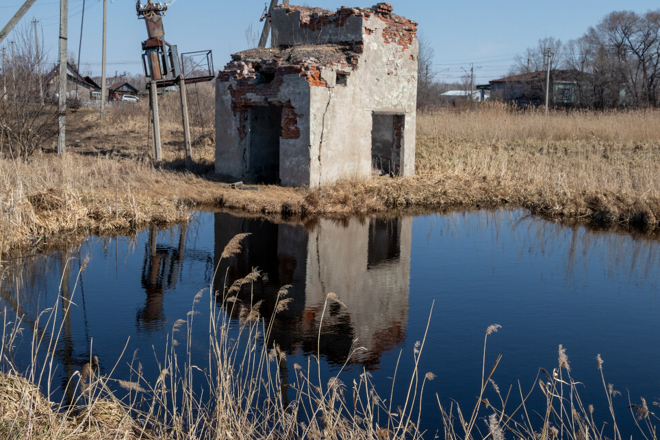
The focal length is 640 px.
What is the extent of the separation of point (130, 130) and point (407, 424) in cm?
2723

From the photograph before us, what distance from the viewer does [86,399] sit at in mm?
5218

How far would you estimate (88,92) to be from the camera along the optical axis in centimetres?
5598

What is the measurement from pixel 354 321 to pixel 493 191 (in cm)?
1053

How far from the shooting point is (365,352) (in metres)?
6.59

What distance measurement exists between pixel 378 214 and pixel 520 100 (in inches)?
1646

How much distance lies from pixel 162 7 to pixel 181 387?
51.0 feet

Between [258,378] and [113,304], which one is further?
[113,304]

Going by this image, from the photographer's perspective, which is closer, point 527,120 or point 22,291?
point 22,291

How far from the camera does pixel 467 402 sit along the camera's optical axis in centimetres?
551

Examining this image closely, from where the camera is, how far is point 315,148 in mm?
15934

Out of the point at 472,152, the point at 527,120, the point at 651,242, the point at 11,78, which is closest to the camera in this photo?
the point at 651,242

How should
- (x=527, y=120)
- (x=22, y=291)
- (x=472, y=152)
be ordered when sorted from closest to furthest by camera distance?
(x=22, y=291) → (x=472, y=152) → (x=527, y=120)

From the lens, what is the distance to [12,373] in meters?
5.60

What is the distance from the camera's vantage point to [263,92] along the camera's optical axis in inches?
648

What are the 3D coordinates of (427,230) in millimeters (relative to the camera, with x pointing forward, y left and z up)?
(13174, -2017, -225)

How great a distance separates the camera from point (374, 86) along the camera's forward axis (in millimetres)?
17330

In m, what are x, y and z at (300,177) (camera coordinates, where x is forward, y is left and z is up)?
(16.12, 0.74, 1.07)

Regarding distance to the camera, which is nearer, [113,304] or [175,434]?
[175,434]

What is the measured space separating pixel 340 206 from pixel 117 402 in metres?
10.1

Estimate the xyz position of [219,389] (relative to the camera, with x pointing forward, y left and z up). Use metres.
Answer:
(4.41, 0.76, -1.17)

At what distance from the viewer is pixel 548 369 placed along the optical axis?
20.5 ft

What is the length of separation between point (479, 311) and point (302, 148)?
8877 millimetres
